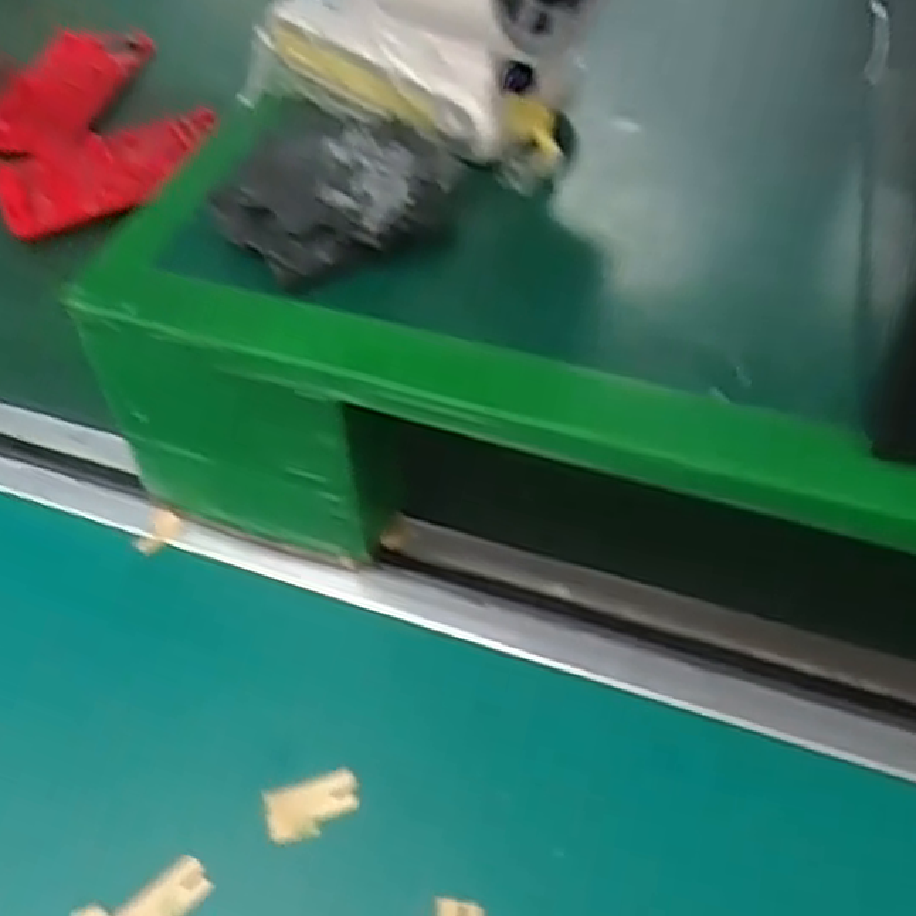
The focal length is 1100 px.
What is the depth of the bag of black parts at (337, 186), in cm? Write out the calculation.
Opposite edges: (414, 129), (277, 283)
Actual span ≈ 6.3 cm
Apparent span = √((414 - 277)² + (283 - 129)²) = 206 px
Distance from the camera = focal length × actual span / apparent span = 1100 × 6.3 / 206 = 33.6 cm
